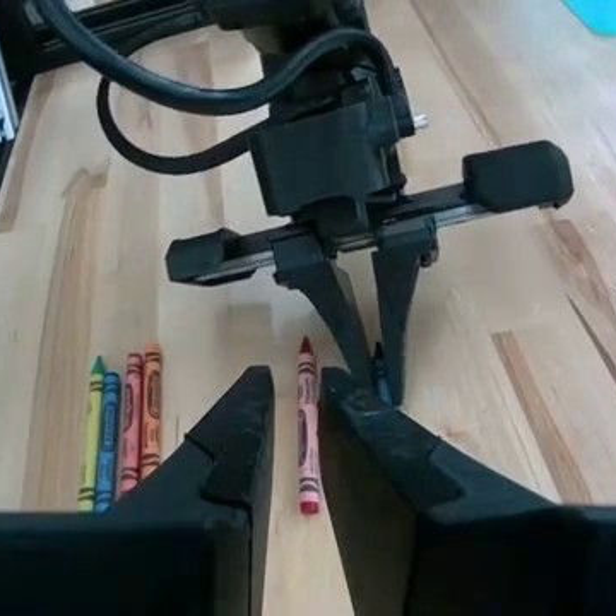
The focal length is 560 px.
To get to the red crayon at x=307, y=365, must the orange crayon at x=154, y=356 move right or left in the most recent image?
right
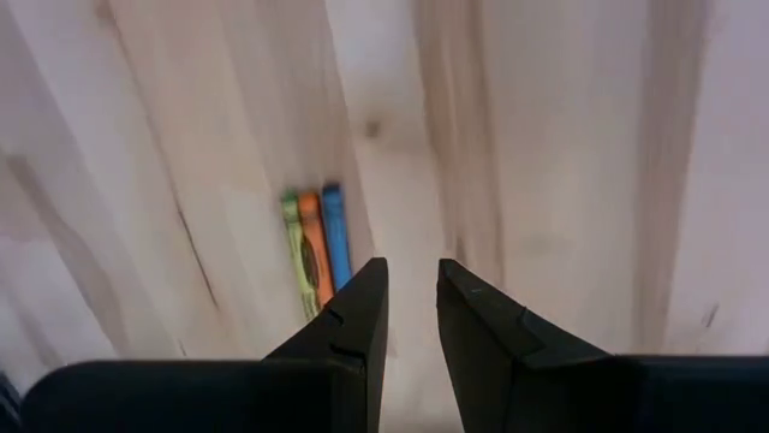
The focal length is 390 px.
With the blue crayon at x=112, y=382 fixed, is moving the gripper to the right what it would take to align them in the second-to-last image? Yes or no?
no
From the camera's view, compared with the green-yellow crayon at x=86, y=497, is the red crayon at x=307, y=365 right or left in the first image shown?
right
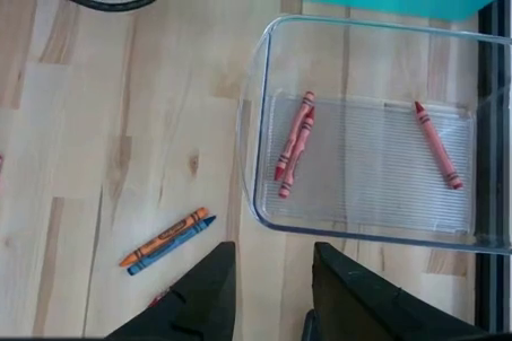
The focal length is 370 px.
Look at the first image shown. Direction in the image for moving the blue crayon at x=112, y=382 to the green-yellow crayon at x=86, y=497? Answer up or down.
down
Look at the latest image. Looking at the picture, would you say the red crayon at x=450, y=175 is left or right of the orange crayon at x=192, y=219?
right
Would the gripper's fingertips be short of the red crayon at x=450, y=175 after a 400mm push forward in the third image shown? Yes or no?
no
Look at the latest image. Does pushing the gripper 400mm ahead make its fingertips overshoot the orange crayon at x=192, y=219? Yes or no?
yes
